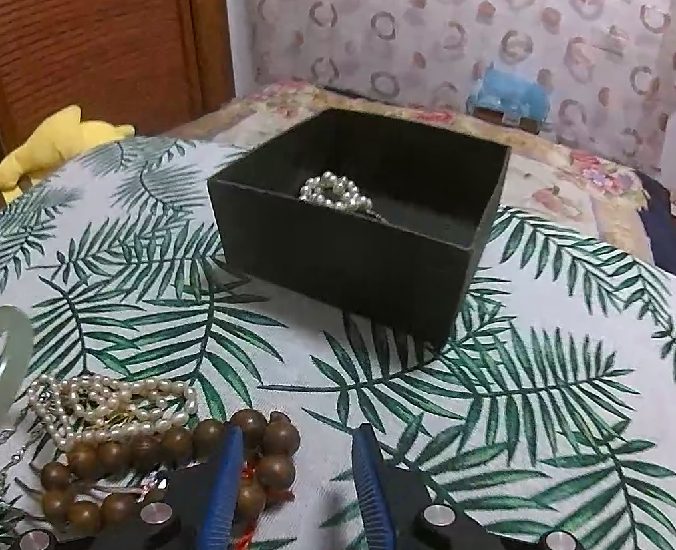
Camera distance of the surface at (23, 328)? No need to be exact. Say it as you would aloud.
Eleven centimetres
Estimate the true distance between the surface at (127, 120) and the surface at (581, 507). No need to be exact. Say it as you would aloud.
One hundred twenty-seven centimetres
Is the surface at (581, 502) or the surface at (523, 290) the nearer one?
The surface at (581, 502)
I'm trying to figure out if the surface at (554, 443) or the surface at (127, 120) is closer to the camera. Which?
The surface at (554, 443)
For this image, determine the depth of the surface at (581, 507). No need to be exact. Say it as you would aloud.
Twelve centimetres
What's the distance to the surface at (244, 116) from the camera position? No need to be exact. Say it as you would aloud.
One hundred sixteen centimetres
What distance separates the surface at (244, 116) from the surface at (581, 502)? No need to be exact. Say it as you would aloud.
One hundred twenty-four centimetres
